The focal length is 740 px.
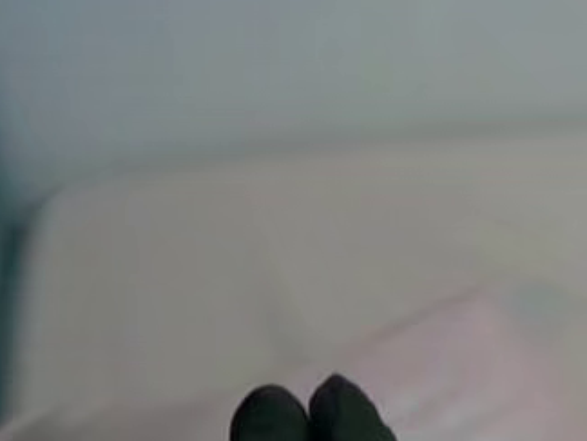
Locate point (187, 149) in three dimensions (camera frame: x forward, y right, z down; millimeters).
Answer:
(804, -116, -75)

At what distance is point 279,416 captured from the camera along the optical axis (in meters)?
0.088

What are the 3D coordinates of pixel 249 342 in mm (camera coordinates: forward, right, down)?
(585, -36, 98)

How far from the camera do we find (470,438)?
0.356 metres

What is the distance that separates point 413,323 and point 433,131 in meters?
0.474

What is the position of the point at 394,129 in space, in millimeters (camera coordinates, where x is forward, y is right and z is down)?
(848, 111, -99)

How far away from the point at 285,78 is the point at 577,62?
33.1cm

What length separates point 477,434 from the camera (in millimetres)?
359

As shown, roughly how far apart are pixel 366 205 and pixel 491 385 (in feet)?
1.264

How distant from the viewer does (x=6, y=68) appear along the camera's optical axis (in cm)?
71.5

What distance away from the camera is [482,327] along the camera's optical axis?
43.5 centimetres

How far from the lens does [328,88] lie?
0.809 meters

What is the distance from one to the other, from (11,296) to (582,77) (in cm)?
65.9

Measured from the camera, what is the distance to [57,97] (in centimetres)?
74.3

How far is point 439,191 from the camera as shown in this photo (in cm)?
78.2

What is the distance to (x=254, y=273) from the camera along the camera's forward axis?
0.668 m

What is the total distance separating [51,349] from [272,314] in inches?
7.24

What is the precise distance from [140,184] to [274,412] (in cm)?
73.2
